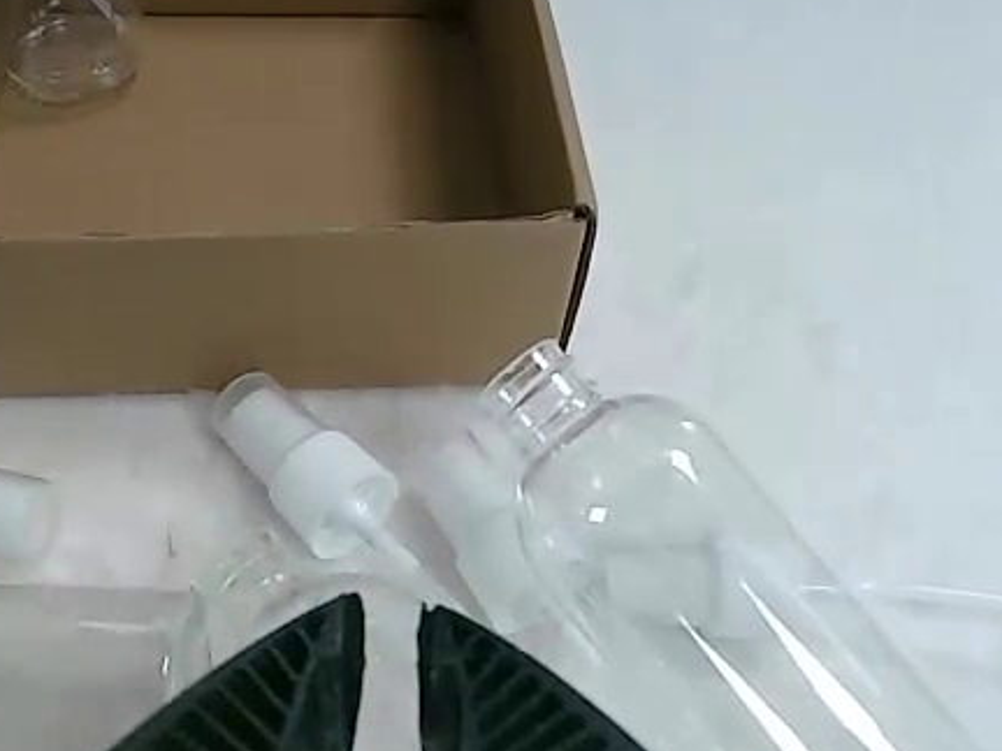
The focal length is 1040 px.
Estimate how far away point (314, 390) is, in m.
0.261
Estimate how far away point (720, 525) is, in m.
0.249
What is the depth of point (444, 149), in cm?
31.8
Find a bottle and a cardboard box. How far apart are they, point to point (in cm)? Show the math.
Bottle: at (75, 52), depth ≈ 31.8 cm
Cardboard box: at (332, 191), depth ≈ 30.5 cm
Difference in the image plane ≈ 9.1 cm
Depth difference = 31.8 − 30.5 = 1.3 cm
Straight-line distance = √(difference in the image plane² + depth difference²) = √(9.1² + 1.3²) = 9.2 cm
